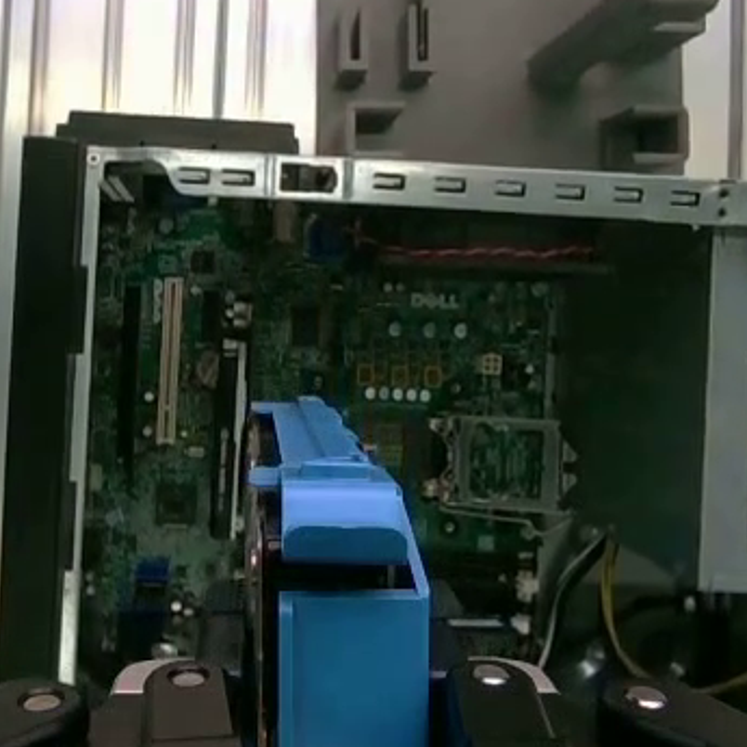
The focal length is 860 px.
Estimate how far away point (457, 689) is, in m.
0.111
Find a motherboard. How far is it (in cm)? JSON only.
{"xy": [414, 323], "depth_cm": 46.2}
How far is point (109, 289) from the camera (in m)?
0.452
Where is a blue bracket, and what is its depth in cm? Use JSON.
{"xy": [351, 646], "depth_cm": 11.9}
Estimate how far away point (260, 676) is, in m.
0.123
